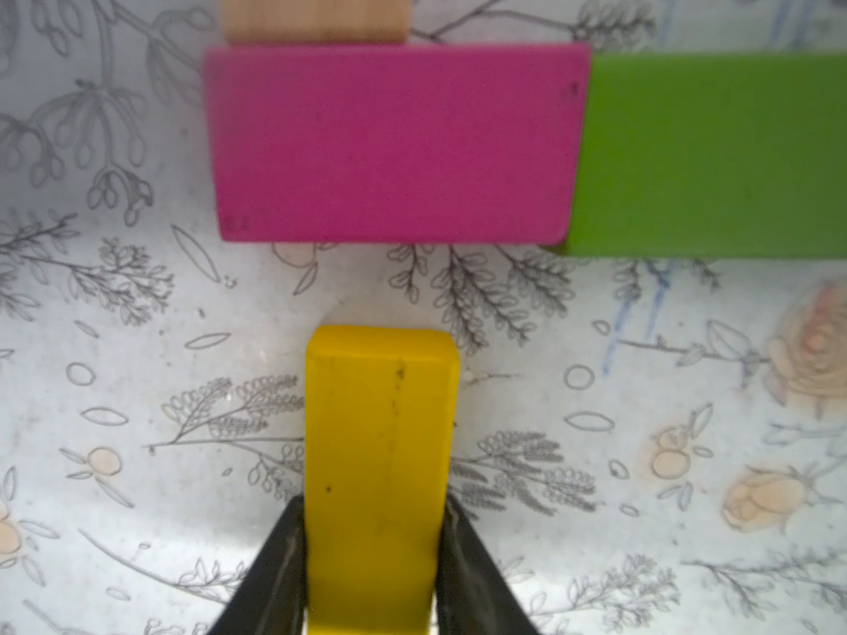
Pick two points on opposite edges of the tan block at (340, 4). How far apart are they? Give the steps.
True size: about 2.9 cm
Edges: (219, 4), (411, 4)
Apparent size = 411 - 219 = 192 px
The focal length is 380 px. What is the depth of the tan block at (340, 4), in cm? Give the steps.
Depth = focal length * true size / apparent size = 380 * 2.9 / 192 = 5.7 cm
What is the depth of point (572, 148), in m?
0.060
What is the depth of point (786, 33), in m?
0.068
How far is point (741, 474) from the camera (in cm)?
9.2
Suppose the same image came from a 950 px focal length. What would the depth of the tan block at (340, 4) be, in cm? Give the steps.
Depth = focal length * true size / apparent size = 950 * 2.9 / 192 = 14.3 cm
